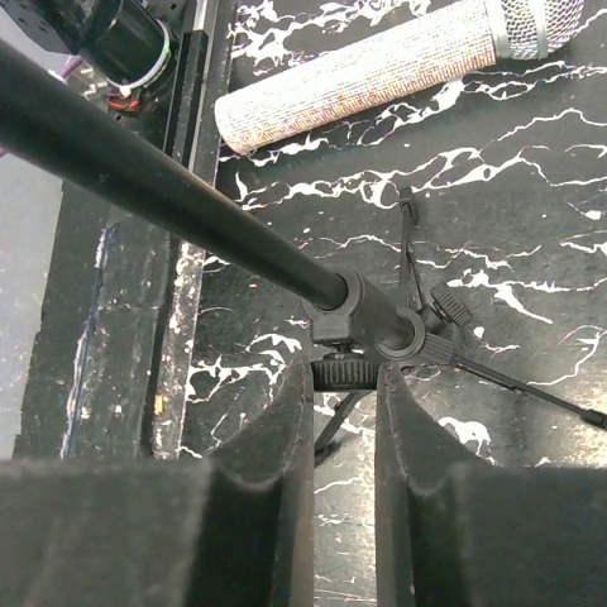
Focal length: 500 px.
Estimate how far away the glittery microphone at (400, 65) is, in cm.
28.9
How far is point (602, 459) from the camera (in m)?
0.249
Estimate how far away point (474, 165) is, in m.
0.305
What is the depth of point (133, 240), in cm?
39.1
